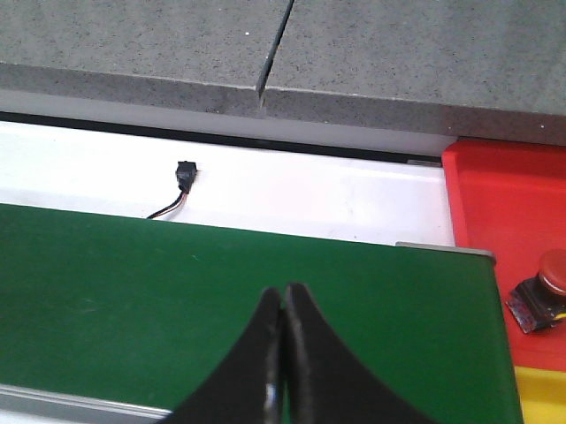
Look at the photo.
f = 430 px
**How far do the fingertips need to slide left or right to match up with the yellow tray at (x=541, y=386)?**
19.5 centimetres to the right

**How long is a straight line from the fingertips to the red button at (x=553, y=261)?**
30.7 centimetres

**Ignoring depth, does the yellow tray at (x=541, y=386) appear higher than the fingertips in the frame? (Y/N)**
N

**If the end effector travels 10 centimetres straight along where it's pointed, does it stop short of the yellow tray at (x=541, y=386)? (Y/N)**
Y

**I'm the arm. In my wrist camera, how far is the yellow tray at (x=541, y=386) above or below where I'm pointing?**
17.8 centimetres down

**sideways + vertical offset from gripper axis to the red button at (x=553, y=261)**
20.7 centimetres to the right, 9.2 centimetres down

